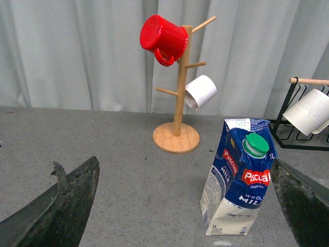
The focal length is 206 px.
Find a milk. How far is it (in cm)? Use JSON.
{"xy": [239, 185], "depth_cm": 26.6}
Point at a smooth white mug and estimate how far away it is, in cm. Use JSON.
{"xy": [201, 91], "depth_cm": 49.6}
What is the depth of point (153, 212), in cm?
38.7
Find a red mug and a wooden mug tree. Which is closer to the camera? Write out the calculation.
Red mug: at (163, 37), depth ~ 37.1 cm
Wooden mug tree: at (177, 103), depth ~ 51.4 cm
Depths: 37.1 < 51.4
Answer: red mug
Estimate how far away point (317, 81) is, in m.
0.526
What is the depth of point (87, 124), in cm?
61.3
